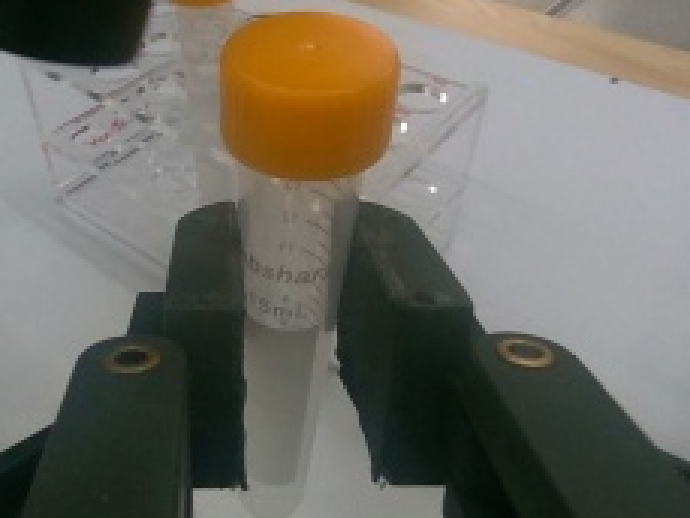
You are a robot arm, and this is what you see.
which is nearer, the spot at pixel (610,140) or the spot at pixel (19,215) spot at pixel (19,215)
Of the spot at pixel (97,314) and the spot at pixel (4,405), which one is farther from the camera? spot at pixel (97,314)
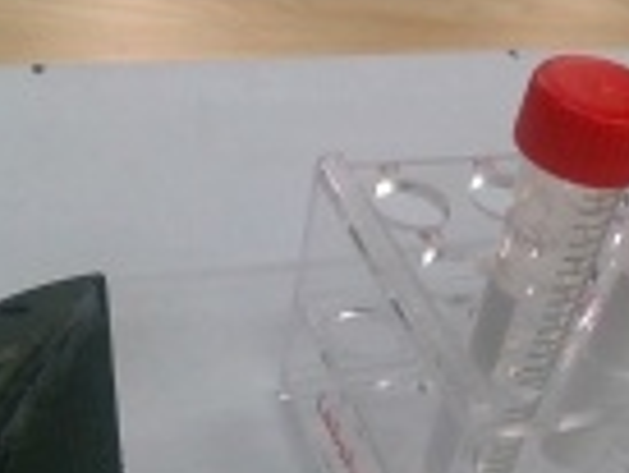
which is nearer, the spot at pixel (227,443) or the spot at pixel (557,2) spot at pixel (227,443)
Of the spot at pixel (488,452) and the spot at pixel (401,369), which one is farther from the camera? spot at pixel (401,369)
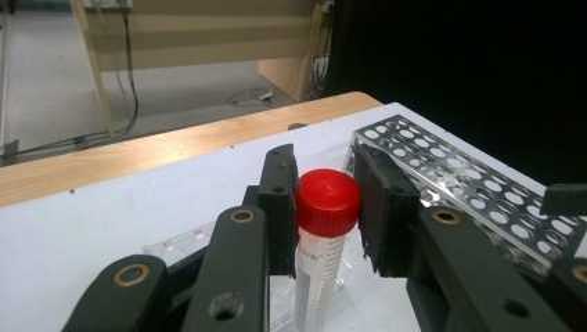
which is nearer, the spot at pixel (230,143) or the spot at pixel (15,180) spot at pixel (15,180)
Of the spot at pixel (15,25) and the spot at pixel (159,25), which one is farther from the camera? spot at pixel (15,25)
